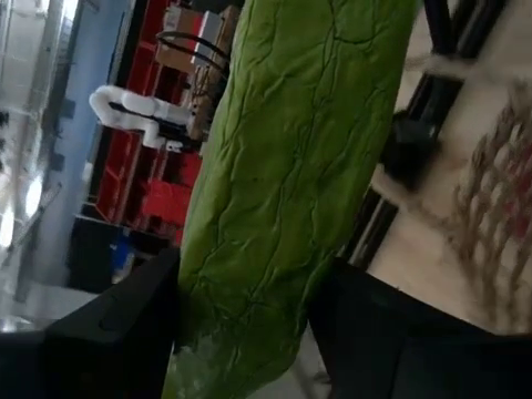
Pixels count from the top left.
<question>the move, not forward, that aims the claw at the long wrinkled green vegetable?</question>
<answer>It needs 1.0cm right and 4.6cm up.</answer>
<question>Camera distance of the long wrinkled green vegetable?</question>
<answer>Somewhere near 7.9cm.</answer>
